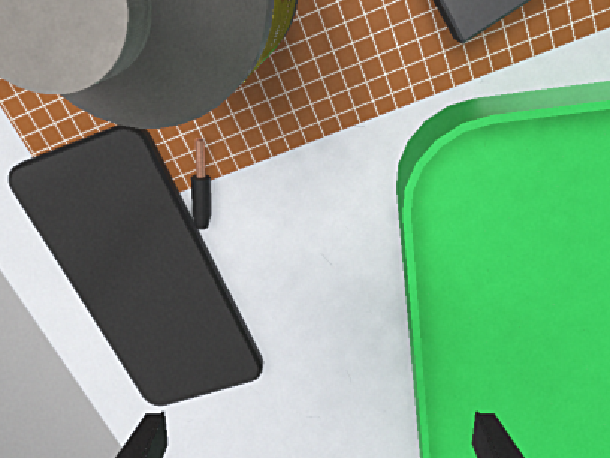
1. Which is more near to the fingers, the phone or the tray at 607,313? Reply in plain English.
The closer one is the phone.
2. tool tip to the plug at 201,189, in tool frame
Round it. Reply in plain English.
0.05 metres to the left, 0.03 metres up and 0.12 metres forward, gripper frame.
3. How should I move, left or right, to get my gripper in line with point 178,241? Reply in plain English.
Left!
